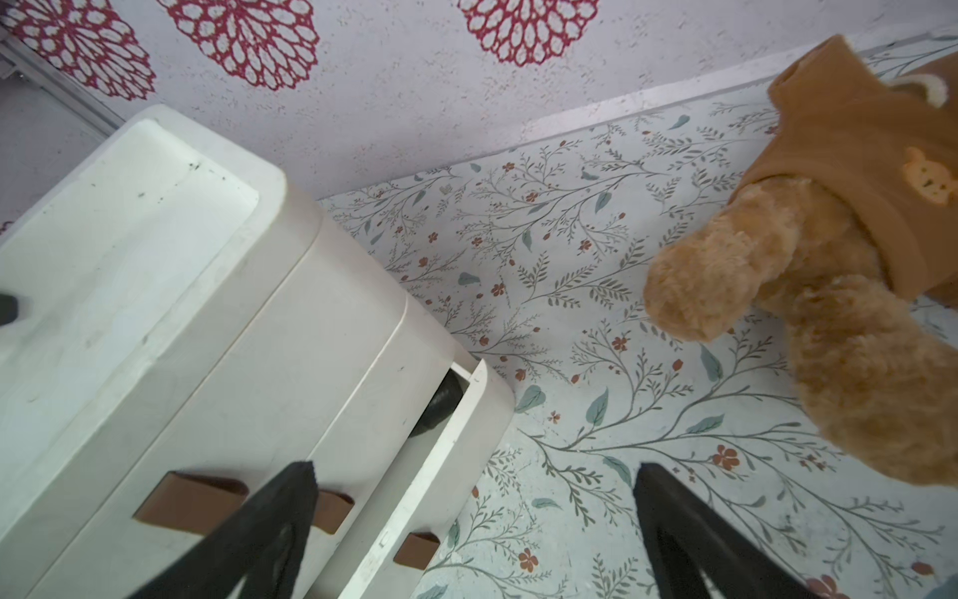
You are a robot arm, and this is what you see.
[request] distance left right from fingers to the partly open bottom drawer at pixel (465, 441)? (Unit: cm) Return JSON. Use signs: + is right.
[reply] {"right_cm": -0.9}
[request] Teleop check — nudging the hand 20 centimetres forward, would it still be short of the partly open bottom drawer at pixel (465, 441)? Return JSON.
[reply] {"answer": false}
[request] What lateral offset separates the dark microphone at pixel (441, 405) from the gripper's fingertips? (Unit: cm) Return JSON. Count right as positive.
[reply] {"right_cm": -3.0}
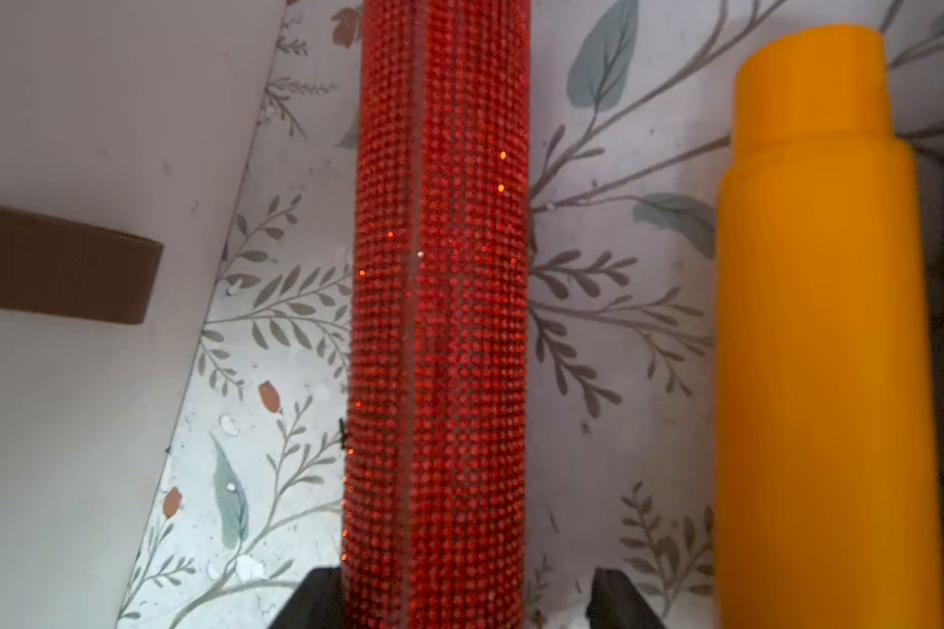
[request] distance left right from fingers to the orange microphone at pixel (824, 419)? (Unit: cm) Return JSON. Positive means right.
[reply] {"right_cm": 5.7}
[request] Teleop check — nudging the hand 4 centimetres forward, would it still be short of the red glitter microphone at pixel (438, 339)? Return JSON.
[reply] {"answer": false}
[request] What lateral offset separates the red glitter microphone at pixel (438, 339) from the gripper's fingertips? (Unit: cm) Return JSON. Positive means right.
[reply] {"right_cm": -0.6}
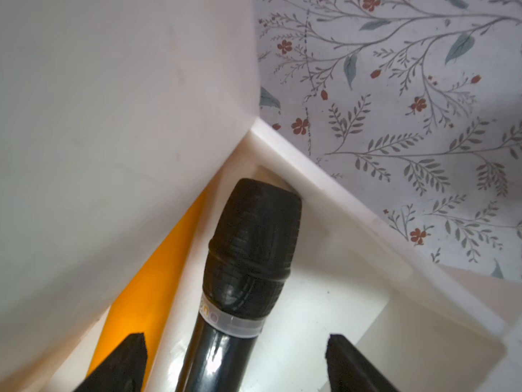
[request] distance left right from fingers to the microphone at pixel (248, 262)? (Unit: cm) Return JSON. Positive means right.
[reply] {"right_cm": 0.5}
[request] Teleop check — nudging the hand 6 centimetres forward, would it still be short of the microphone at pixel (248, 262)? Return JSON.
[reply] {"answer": false}
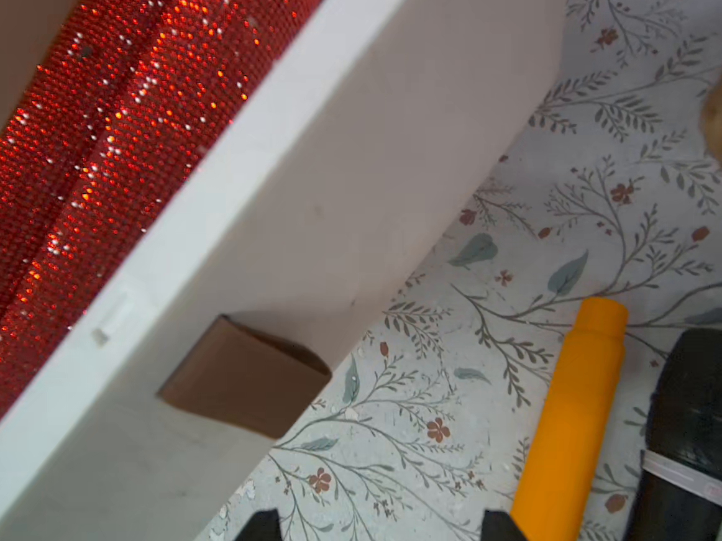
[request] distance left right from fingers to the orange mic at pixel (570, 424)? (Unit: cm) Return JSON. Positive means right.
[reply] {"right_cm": 9.9}
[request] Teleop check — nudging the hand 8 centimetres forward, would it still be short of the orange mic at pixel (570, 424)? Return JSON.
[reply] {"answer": true}
